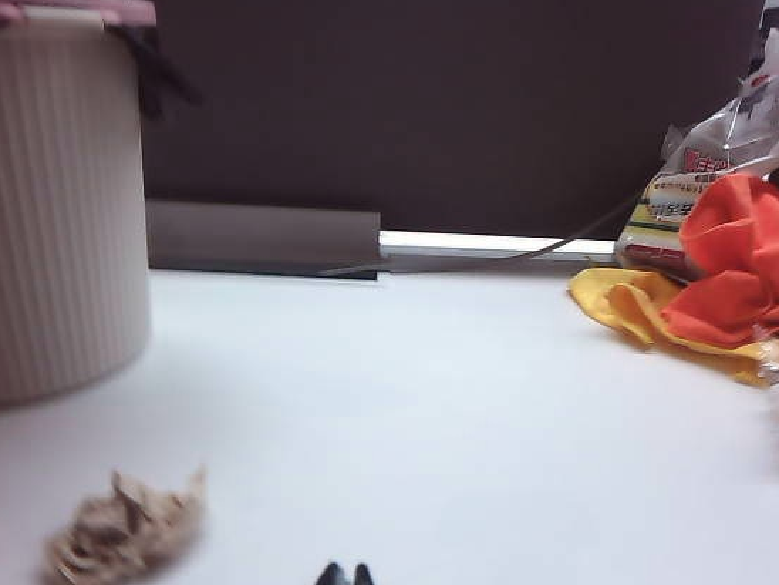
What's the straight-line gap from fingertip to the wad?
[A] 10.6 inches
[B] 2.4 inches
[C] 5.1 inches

[A]

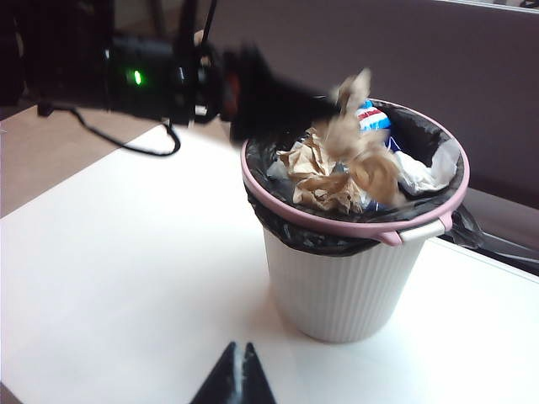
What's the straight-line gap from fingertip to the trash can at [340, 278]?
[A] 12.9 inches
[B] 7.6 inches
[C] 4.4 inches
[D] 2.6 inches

[A]

